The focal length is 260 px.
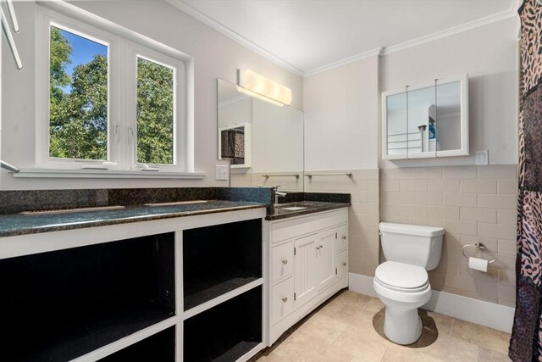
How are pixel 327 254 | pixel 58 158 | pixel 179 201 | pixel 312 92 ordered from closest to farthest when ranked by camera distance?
pixel 58 158 → pixel 179 201 → pixel 327 254 → pixel 312 92

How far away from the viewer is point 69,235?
87 cm

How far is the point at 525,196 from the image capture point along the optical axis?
1439 mm

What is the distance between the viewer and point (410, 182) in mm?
2256

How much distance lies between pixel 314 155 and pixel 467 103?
1.35 metres

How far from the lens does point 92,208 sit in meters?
1.35

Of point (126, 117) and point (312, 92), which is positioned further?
point (312, 92)

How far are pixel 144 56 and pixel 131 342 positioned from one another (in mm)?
1629

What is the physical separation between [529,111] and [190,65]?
6.82 feet

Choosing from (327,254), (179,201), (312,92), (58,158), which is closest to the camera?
(58,158)

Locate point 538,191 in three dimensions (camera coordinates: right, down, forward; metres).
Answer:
(1.32, 0.05, 1.28)

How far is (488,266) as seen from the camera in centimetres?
193

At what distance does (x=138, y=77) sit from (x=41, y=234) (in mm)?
1227

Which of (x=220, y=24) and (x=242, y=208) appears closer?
(x=242, y=208)

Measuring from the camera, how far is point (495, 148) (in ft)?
6.24

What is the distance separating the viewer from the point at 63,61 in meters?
1.40

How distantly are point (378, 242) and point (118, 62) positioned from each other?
7.98ft

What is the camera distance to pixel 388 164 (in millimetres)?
2365

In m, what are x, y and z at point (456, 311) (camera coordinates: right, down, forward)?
(1.47, 1.03, 2.04)

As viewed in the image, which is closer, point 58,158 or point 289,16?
point 58,158

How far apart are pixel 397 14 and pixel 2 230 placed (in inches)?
96.4

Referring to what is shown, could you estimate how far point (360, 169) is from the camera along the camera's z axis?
2457 mm

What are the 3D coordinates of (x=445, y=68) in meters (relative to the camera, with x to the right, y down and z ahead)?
(1.44, -0.93, 2.12)
